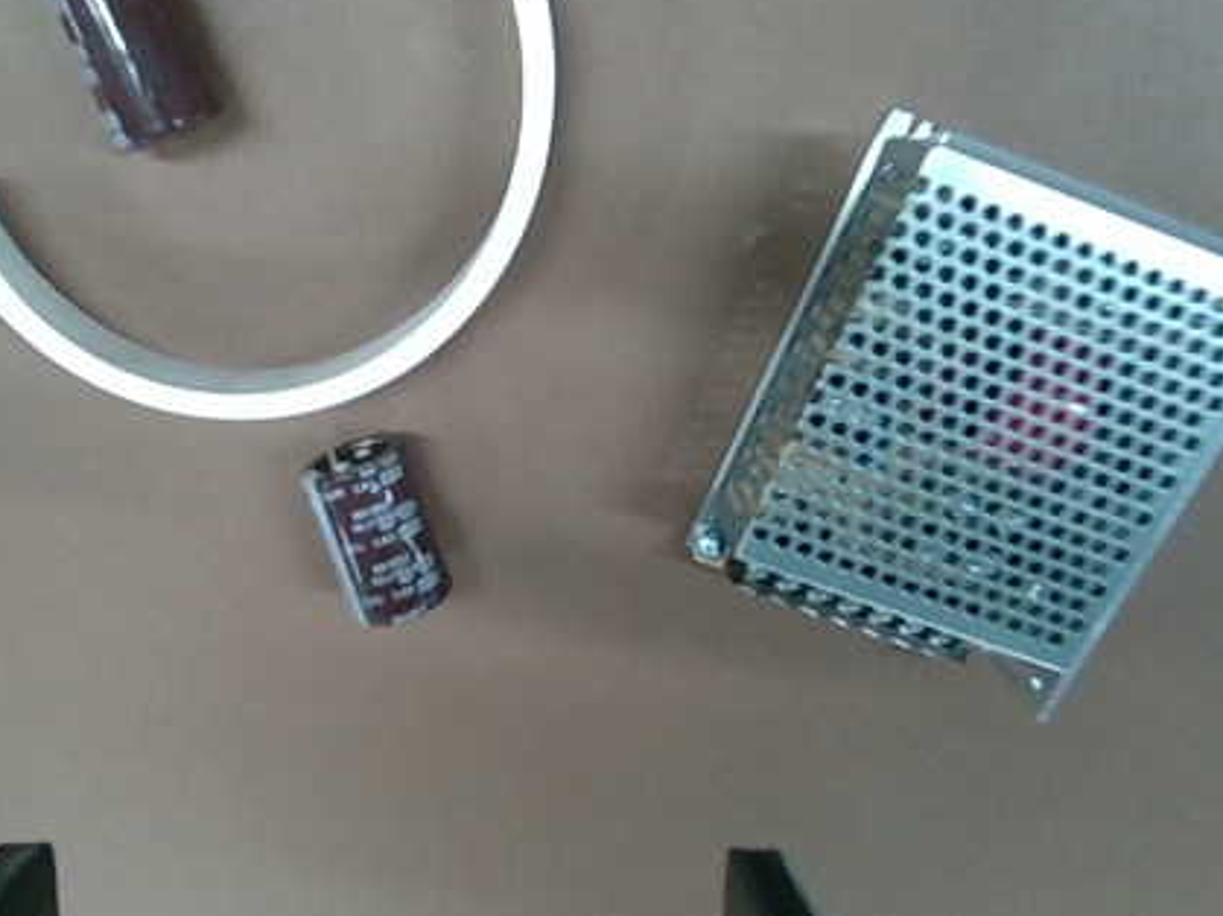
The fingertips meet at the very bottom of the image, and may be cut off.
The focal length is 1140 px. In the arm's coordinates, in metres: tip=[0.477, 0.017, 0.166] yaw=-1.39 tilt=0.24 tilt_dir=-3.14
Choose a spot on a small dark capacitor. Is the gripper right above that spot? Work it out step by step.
Small dark capacitor: pixel (383, 535)
Where the gripper would land: (450, 503)
Error right in the picture ≈ -0.016 m
Error up in the picture ≈ -0.001 m
Picture right, in the arm's axes = (cos(yaw), sin(yaw)) = (cos(-1.39), sin(-1.39)) = (0.180, -0.984)
Picture up, in the arm's axes = (-sin(yaw), cos(yaw)) = (0.984, 0.180)
Move = error right · picture right + error up · picture up = -0.016 · (0.180, -0.984) + (-0.001) · (0.984, 0.180) = (-0.004, 0.016) m
Goal = tip + move = (0.477, 0.017) + (-0.004, 0.016) = (0.473, 0.033) m
Distance to move = √((-0.004)² + 0.016²) = 0.016 m
Lined up (within 0.02 m)? 0.016 < 0.02, so yes
